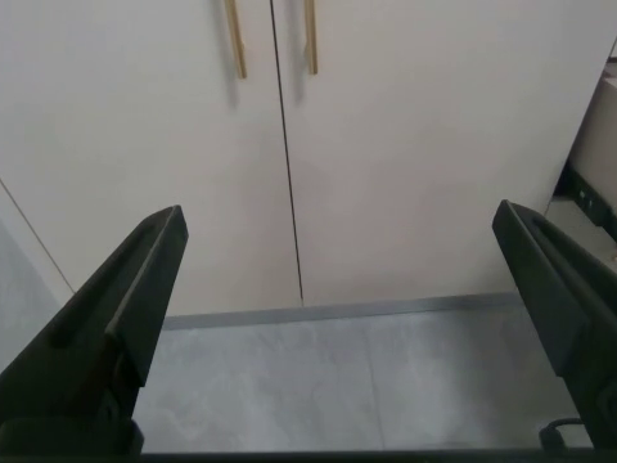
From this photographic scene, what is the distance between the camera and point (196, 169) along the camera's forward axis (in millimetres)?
576

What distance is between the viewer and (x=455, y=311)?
89.0 cm

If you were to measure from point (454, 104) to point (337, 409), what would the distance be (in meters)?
0.546

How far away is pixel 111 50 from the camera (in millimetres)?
467

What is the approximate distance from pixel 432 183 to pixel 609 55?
260 millimetres

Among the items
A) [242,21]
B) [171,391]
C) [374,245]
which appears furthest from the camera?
[171,391]

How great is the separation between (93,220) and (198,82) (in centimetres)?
27.1

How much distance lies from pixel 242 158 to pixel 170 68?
141 millimetres

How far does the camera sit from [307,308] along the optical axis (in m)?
0.864

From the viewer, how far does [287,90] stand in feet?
1.685

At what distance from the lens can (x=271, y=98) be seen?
0.518 metres

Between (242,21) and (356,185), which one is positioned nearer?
(242,21)

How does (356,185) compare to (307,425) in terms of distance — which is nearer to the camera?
(356,185)

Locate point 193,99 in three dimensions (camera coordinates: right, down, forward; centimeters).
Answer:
(-13.9, -15.9, 51.1)

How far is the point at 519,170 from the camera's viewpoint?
0.619 m

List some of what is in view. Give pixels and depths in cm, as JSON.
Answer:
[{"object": "cabinet doors", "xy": [292, 129], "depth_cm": 54.8}]

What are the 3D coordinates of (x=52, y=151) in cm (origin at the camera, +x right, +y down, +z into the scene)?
(-32.7, -10.2, 53.9)

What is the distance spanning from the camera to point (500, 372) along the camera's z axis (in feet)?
2.608
